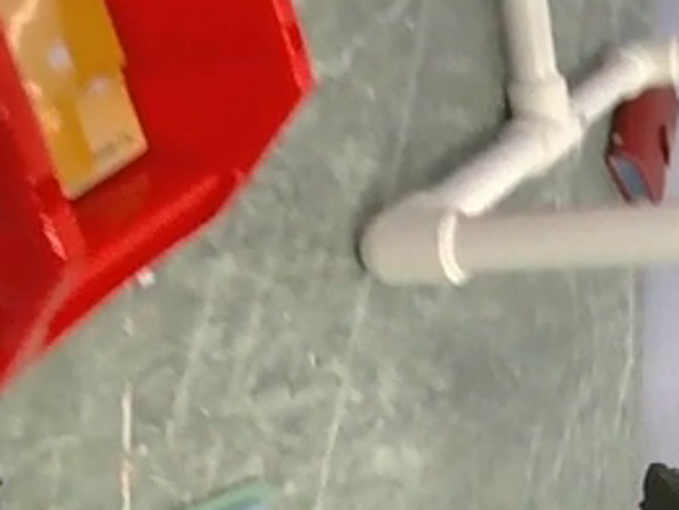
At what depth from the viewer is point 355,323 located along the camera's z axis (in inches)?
20.40

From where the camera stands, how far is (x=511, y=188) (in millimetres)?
610

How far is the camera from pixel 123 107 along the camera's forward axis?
1.204 feet

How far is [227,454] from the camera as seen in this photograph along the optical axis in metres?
0.436

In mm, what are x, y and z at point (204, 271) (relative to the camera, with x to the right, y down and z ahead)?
(-51, 7, 426)

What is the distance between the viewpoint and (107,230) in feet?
1.089

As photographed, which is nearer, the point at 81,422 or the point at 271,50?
the point at 271,50

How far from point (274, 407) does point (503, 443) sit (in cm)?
23.6

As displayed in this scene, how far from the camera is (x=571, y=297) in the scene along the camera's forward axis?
75.4 centimetres

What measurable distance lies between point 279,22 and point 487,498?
38.1cm

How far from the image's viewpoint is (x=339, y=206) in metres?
0.508

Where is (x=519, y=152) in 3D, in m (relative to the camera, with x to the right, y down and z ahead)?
(0.098, -0.055, 0.619)

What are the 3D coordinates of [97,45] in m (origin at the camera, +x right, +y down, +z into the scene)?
(-0.074, -0.063, 0.351)

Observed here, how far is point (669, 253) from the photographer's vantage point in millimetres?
444

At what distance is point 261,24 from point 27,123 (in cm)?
10.6

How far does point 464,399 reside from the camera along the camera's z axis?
61.3 centimetres

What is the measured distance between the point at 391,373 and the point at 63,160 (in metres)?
0.249

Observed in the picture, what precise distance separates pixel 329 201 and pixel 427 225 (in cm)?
4.5

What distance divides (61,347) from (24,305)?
0.090 m
